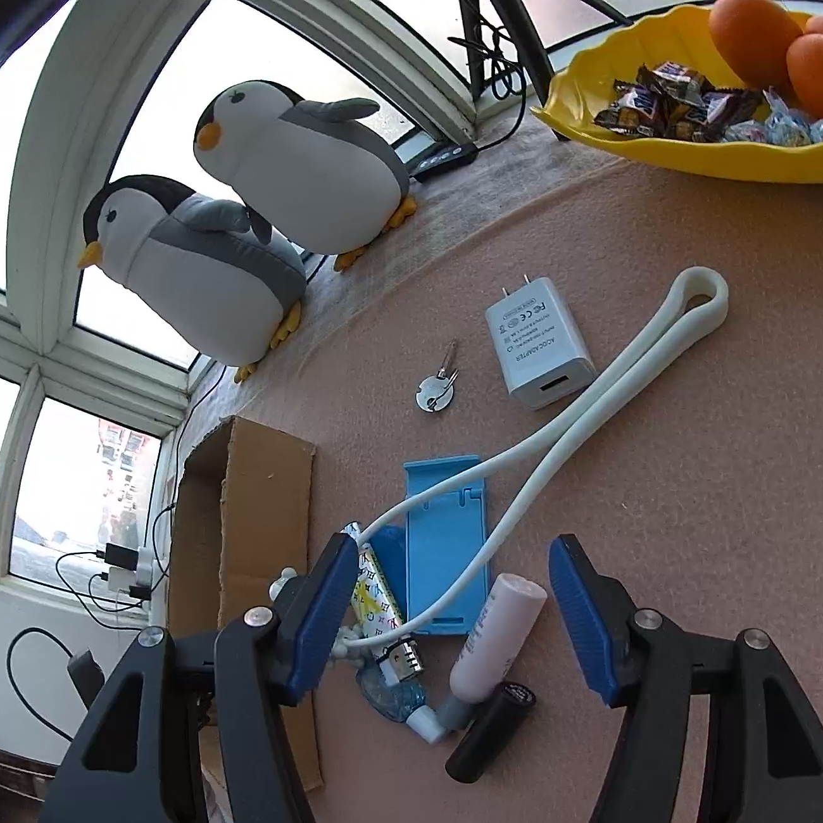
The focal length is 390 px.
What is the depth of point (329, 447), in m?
0.261
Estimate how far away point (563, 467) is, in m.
0.151
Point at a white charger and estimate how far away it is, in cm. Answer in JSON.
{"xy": [536, 345], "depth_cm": 14.9}
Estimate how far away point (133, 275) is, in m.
0.282
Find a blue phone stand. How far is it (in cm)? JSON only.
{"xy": [444, 545], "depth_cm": 16.4}
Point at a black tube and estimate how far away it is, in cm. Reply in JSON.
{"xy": [492, 728], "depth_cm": 11.8}
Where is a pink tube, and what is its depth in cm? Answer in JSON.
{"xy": [498, 627], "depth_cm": 12.8}
